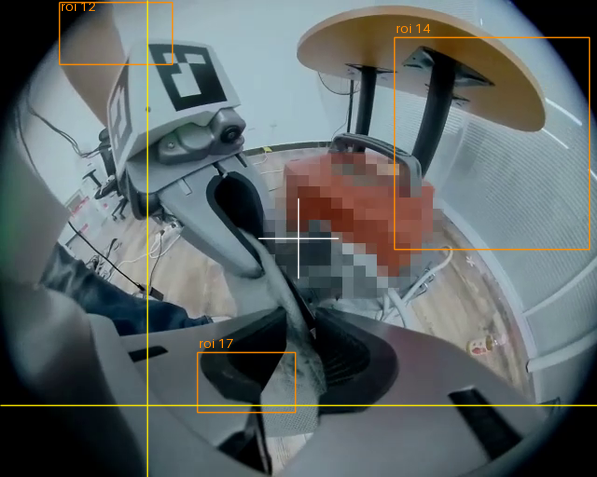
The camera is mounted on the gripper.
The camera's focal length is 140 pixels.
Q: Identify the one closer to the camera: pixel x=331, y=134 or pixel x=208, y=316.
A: Pixel x=208, y=316 is closest.
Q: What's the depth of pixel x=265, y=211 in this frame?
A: Depth: 140 mm.
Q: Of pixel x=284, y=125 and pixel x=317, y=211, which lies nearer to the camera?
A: Pixel x=317, y=211, I think.
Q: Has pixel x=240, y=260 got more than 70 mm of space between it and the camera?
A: yep
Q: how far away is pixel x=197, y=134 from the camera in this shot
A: Roughly 70 mm.
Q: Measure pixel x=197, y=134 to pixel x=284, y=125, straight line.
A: It comes to 1837 mm.
